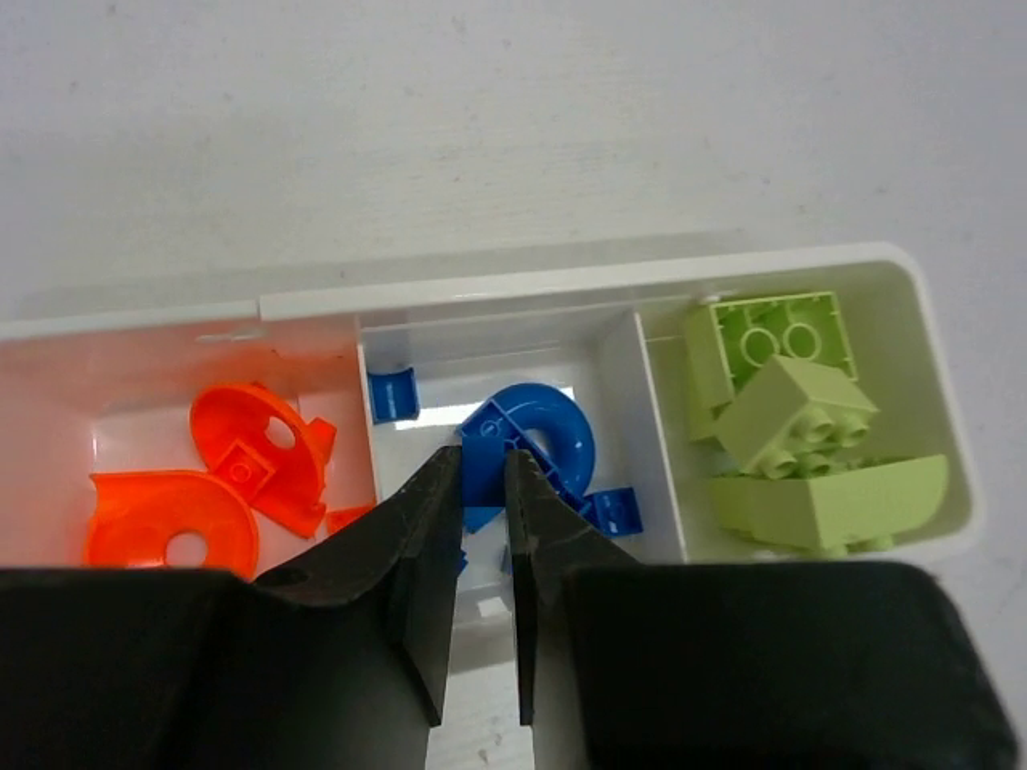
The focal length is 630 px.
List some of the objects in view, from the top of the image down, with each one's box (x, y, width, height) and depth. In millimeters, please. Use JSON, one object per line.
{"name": "white divided storage box", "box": [0, 237, 982, 385], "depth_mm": 209}
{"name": "green toy block", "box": [684, 292, 173, 117], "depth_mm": 199}
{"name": "green toy block", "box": [714, 356, 164, 124], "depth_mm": 172}
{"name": "orange plastic part", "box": [191, 383, 144, 154], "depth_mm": 191}
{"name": "blue round plastic part", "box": [489, 383, 106, 113], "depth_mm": 208}
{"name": "green toy block", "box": [709, 456, 239, 101], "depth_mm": 172}
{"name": "orange plastic part", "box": [85, 470, 173, 109], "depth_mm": 181}

